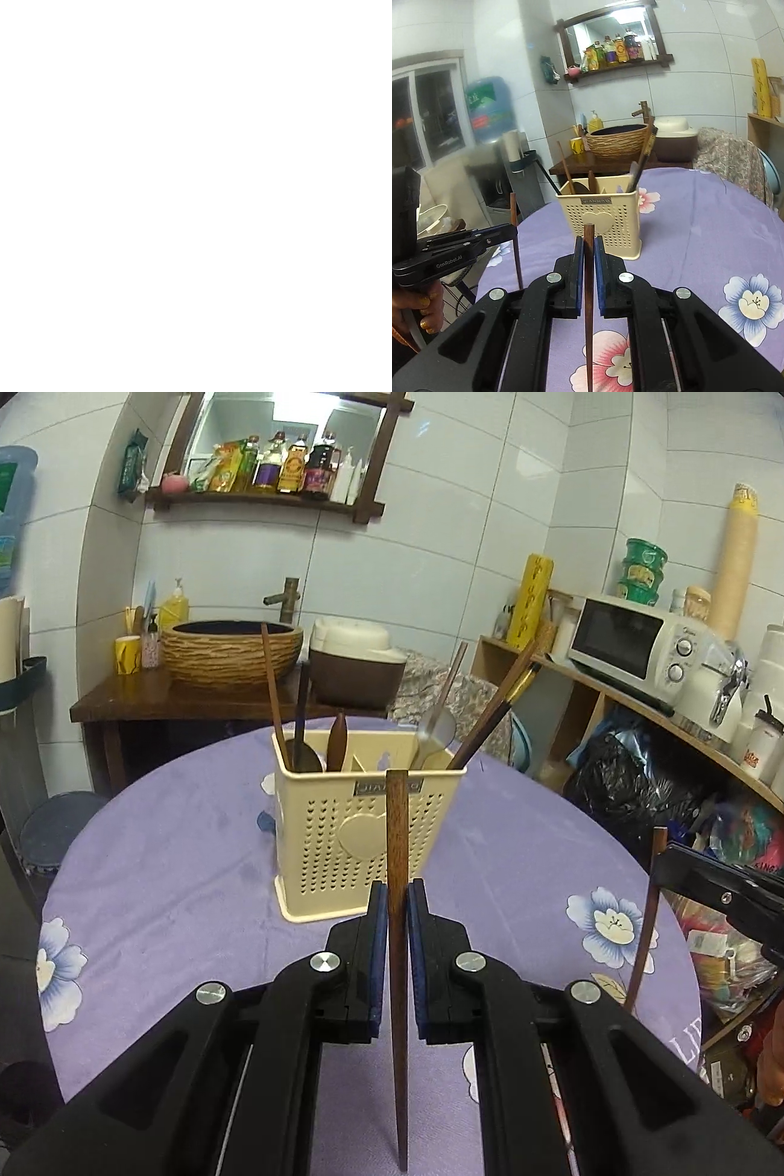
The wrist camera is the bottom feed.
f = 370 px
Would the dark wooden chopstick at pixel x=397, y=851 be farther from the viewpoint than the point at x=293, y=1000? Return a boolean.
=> True
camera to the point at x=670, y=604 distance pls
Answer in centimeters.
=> 84.9 cm
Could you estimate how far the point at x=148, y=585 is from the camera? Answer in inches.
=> 34.5 in
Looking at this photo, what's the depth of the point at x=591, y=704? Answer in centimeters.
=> 113.5 cm
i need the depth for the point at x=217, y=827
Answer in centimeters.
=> 39.1 cm
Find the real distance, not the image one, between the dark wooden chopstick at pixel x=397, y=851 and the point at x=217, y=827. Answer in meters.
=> 0.346 m
